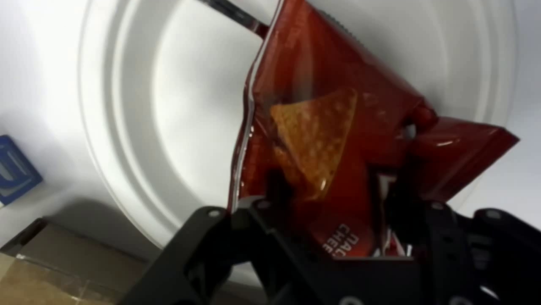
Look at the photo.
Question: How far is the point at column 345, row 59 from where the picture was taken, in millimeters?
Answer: 134

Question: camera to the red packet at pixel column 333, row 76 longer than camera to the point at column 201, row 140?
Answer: Nope

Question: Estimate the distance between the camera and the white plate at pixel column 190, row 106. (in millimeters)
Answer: 170

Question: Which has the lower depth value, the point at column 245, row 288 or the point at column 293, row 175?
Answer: point at column 293, row 175

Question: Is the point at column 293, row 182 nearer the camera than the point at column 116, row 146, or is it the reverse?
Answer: point at column 293, row 182

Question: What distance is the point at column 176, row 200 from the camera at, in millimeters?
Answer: 180

